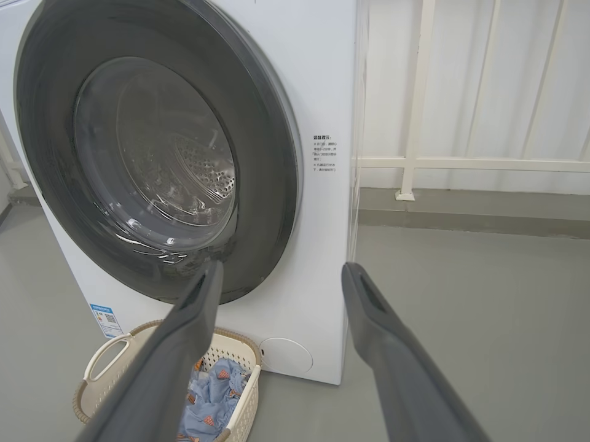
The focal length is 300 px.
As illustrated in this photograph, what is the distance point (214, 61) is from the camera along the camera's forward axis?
12.51 inches

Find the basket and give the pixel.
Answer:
(104, 363)

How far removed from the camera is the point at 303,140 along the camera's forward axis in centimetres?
37.9

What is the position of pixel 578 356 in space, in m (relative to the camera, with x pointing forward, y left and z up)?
(0.644, -0.589, -0.284)

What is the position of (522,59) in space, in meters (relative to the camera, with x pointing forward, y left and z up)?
(0.986, -0.723, 0.516)

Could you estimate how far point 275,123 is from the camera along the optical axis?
325 mm

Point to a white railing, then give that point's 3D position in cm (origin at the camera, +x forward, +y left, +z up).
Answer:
(493, 164), at (108.0, -68.2, 19.3)

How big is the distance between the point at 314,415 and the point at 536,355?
0.485m

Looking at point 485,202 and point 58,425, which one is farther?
point 485,202

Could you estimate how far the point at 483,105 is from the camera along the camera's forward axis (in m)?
1.070

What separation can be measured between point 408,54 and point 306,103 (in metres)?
0.879

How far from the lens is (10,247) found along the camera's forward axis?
46.43 inches

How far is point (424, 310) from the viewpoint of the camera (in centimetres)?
79.1

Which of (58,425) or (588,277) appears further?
(588,277)

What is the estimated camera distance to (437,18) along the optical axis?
99.3cm

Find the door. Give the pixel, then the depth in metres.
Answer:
[273,154], 0.345 metres

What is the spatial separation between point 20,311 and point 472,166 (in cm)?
153.3

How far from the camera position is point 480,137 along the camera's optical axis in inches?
43.96

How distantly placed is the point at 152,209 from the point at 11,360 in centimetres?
57.2

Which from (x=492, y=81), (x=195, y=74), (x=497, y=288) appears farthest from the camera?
(x=492, y=81)
